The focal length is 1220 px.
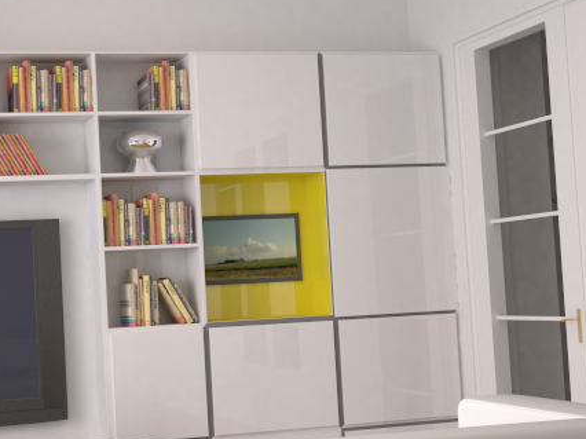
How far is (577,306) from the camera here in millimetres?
5901

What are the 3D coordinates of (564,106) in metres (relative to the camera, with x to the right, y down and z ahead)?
(1.28, -0.53, 5.94)

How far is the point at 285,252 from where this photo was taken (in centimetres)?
697

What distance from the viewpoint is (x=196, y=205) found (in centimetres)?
654

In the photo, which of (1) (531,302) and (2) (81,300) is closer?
(2) (81,300)

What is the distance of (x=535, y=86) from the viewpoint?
23.3 ft

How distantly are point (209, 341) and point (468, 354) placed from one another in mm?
1478

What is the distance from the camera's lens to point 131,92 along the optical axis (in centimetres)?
672

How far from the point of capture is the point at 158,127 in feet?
22.2

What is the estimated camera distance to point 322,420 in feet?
21.9

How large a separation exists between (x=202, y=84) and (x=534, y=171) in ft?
6.43

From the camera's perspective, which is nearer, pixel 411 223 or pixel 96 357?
pixel 96 357

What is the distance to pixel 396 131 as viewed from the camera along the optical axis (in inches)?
273

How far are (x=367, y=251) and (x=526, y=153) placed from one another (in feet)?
3.52

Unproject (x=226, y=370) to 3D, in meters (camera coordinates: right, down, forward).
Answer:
(-0.36, 0.81, 6.50)

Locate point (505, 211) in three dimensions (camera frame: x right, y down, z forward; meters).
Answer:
(1.17, -0.05, 6.90)

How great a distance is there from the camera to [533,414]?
10.5 ft

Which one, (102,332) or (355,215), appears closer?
(102,332)

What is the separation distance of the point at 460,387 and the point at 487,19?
6.68 ft

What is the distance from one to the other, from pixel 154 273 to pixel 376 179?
4.39 ft

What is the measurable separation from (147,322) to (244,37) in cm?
179
